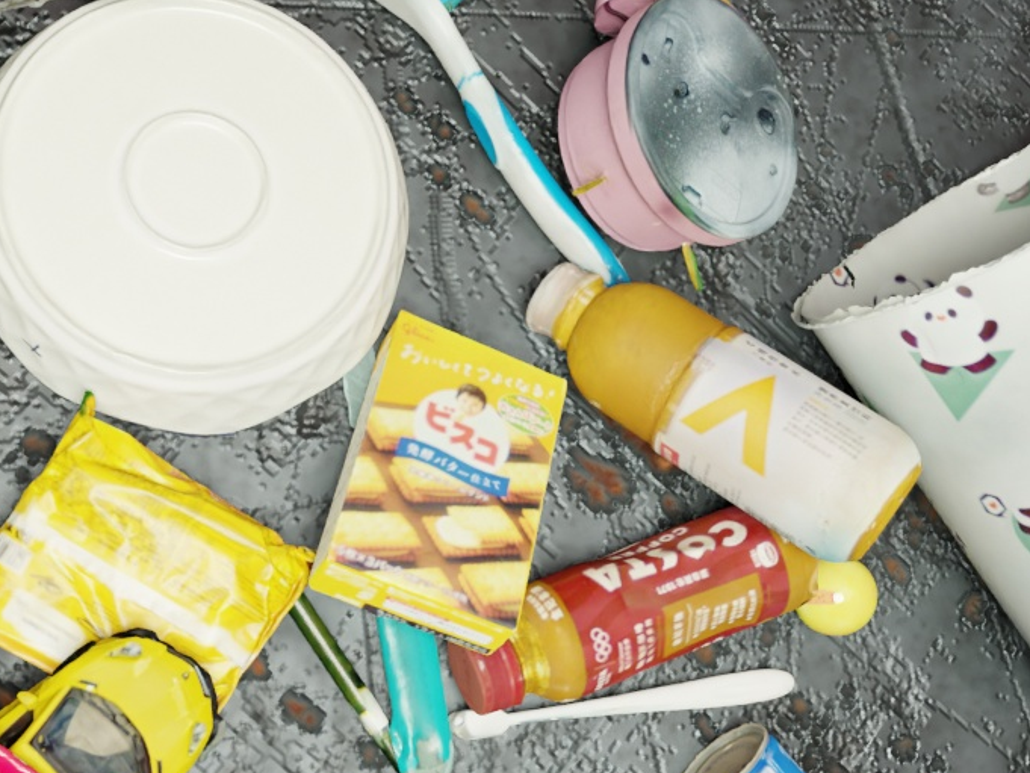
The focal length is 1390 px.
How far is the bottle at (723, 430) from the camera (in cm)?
63.5
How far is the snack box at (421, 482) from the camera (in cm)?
61.4
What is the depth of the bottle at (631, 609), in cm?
64.2
